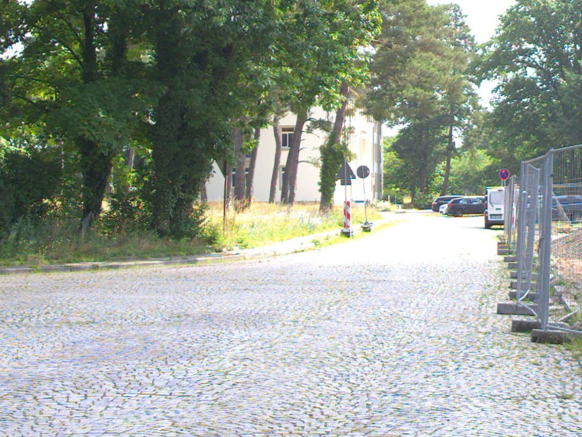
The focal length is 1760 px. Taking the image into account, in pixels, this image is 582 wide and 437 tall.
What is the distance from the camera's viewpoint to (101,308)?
78.6 ft

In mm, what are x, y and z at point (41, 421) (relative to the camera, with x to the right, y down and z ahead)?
(-1745, 1409, 12435)

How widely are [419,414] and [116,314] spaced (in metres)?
10.7

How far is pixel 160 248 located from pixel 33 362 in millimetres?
28691

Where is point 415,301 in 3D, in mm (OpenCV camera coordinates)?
(1869, 1241, 26454)

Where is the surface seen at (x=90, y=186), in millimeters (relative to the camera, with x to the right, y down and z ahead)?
(-5209, -835, 46043)

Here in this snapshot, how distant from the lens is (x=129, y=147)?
143 ft

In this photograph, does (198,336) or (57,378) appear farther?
(198,336)

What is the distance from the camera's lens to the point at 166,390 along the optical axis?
13990 millimetres

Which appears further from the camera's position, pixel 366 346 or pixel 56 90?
pixel 56 90

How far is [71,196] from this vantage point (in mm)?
46388

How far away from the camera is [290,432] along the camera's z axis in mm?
11509

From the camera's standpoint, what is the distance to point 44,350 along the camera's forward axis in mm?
17688

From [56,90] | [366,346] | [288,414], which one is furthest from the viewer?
[56,90]

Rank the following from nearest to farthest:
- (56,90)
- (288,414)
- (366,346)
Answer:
(288,414), (366,346), (56,90)

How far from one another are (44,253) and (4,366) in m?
25.0

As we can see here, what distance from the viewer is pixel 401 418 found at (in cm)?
1240

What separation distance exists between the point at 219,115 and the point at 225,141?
5.41 ft

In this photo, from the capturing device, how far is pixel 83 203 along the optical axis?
4563 cm

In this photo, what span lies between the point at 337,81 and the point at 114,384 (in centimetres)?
3245

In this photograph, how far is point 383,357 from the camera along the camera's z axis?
17037 millimetres

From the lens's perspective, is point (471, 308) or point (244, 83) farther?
point (244, 83)

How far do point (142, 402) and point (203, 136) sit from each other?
34.2 m
